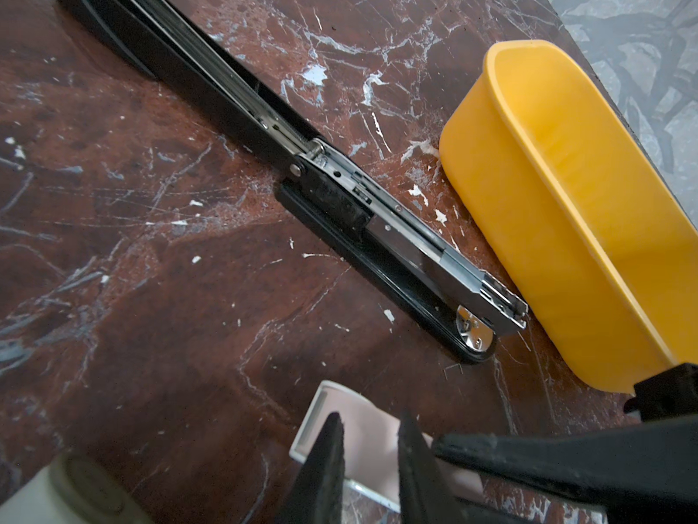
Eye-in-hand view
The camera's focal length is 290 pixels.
whats closer to the camera the surface at [627, 186] or the surface at [683, 95]
(1) the surface at [627, 186]
(2) the surface at [683, 95]
Answer:
1
Which one is closer to the lens, the surface at [309, 178] or the surface at [36, 381], in this image?
(1) the surface at [309, 178]
(2) the surface at [36, 381]
Answer:
2
Say how far the surface at [672, 255] is from the surface at [683, 95].
(1) 73 inches
(2) 8 inches
(3) 36 inches
(4) 17 inches
Answer:
4
distance camera the surface at [672, 255]
(1) 14 inches
(2) 4 inches
(3) 9 inches
(4) 6 inches
Answer:
3
Depth to the surface at [70, 137], please.
(1) 5 inches
(2) 9 inches
Answer:
1
